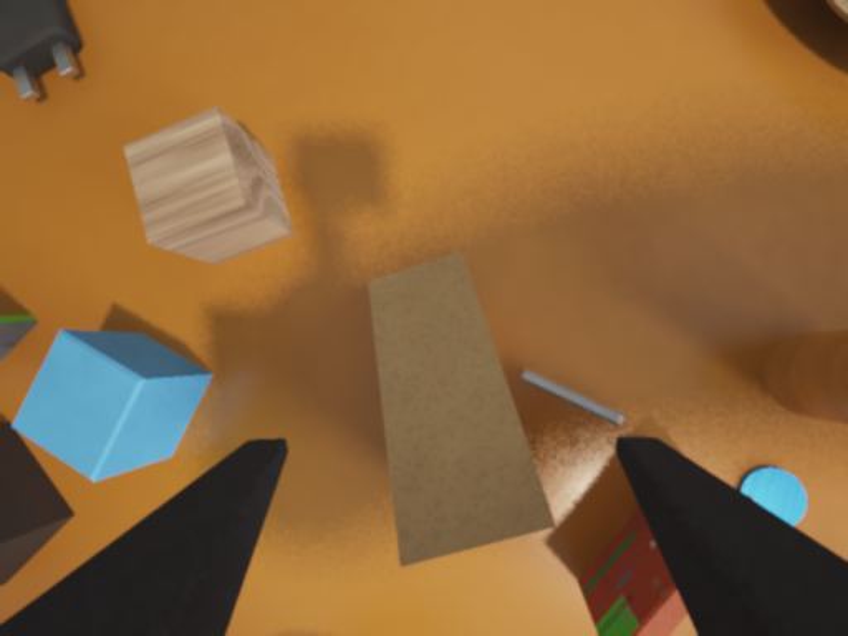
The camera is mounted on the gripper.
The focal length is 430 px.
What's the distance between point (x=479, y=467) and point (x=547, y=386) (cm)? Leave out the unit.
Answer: 5
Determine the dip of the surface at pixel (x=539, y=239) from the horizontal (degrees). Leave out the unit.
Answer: 0
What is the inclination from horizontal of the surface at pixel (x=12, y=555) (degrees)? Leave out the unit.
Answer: 90
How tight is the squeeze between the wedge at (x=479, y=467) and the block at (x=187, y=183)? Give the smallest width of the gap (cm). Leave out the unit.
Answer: 4
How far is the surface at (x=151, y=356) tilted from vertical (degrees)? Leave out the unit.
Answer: 0
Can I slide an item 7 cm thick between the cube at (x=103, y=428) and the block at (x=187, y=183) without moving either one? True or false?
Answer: false
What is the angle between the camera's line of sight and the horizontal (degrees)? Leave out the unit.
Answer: 80
